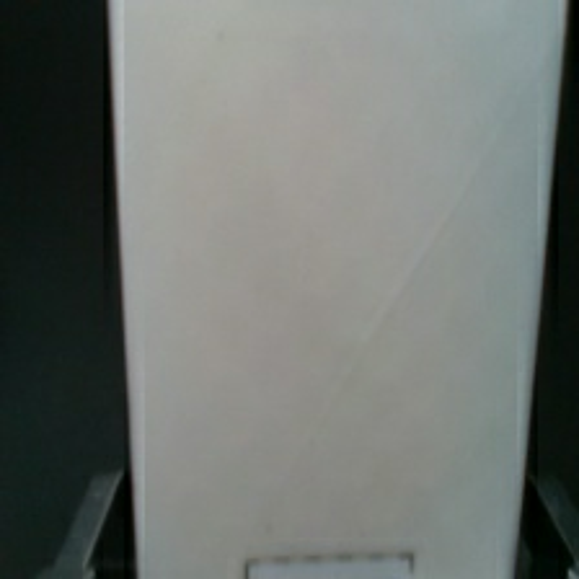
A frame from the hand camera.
How far away does the spot at pixel (x=71, y=76) sit from the point where this was shot? Tell me briefly. Around 24.2 cm.
Say whether the spot at pixel (x=120, y=445) sits closer to the lens than the spot at pixel (x=546, y=347) does. (Y/N) N
From where this photo was taken, how far away is the spot at pixel (x=29, y=76)? Tell me briefly. 24.7 cm.
Depth to the spot at pixel (x=21, y=27), please. Tell me briefly. 24.4 cm.
how far the spot at pixel (x=29, y=76) from the spot at pixel (x=99, y=339)
Tell me briefly. Just about 9.9 cm.
Can you tell how far the spot at pixel (x=99, y=339) is from the camera? Answer in a sentence. I'd estimate 26.9 cm.
What's the range from the camera to the spot at pixel (x=58, y=272)? Tell me briefly. Maybe 26.7 cm.
